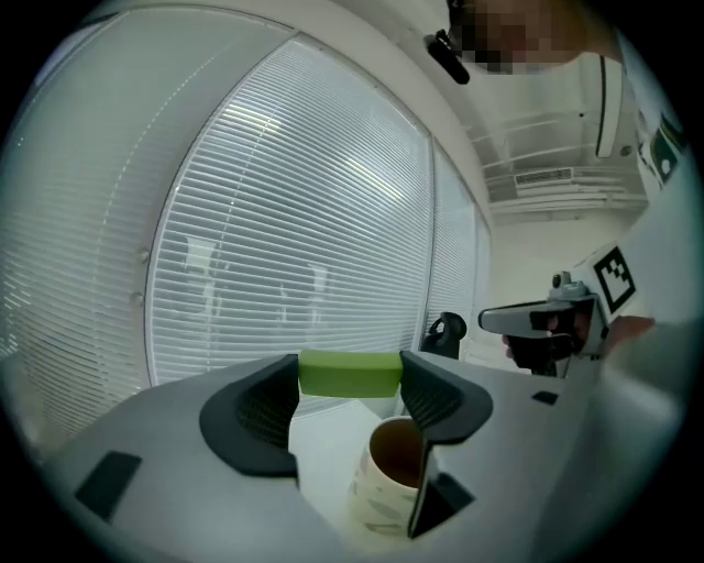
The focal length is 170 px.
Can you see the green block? yes
